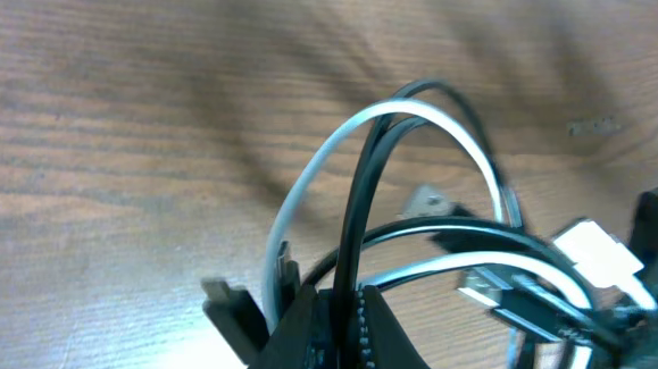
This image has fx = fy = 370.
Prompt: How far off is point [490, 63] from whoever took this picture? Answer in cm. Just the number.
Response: 34

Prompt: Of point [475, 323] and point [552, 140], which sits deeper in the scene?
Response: point [552, 140]

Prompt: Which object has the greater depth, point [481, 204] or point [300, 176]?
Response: point [481, 204]

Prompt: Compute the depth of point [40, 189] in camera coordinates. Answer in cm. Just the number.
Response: 22

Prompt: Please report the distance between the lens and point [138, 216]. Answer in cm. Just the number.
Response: 23

